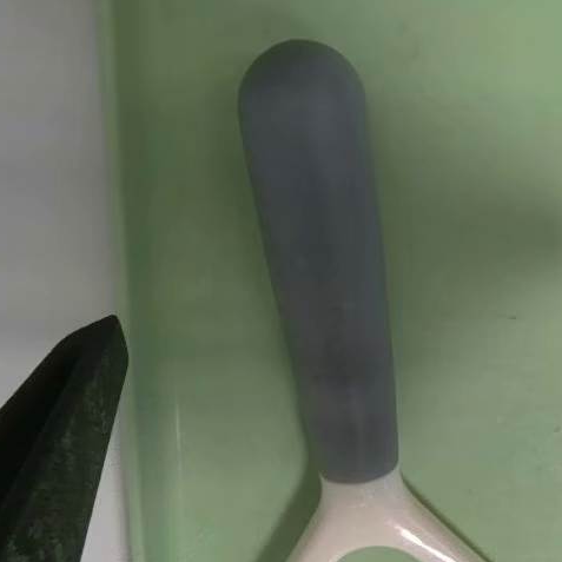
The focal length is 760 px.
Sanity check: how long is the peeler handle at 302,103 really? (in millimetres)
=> around 87 mm
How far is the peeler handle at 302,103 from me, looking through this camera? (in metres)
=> I'd say 0.135 m.
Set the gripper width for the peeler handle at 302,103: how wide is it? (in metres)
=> Probably around 0.022 m.
